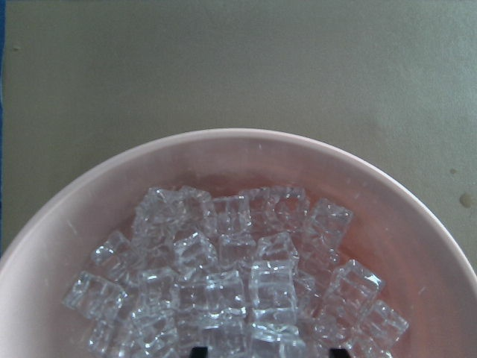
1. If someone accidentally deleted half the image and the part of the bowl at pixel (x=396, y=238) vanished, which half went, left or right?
right
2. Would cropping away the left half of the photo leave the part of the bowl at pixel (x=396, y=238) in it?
yes
